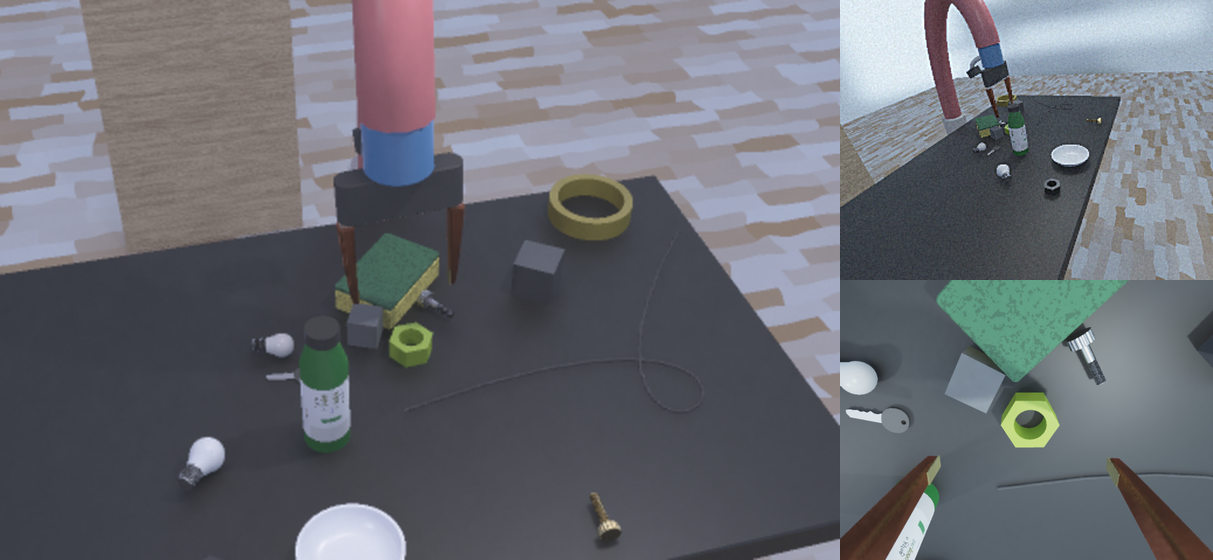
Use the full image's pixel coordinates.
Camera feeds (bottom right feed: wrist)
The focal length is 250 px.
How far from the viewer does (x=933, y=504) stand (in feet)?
0.719

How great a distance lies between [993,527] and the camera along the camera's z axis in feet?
0.838

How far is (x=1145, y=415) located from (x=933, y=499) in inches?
7.88

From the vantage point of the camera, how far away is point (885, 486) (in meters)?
0.230

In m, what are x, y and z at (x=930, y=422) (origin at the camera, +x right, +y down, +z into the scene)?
(-0.080, 0.002, 0.204)

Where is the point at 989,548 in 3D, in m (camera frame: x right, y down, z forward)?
(-0.041, 0.140, 0.268)

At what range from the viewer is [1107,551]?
276 millimetres

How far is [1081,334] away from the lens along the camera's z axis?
16.4 centimetres

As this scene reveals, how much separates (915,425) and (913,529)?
0.080 meters

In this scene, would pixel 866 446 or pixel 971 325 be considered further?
pixel 866 446

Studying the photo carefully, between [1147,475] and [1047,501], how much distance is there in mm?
98

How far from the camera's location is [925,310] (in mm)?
170

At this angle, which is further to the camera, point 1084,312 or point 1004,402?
point 1004,402

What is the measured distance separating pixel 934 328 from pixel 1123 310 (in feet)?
0.442

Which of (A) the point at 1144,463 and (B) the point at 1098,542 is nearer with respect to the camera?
(A) the point at 1144,463

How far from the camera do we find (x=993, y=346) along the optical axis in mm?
150

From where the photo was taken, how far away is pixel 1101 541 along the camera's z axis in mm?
269
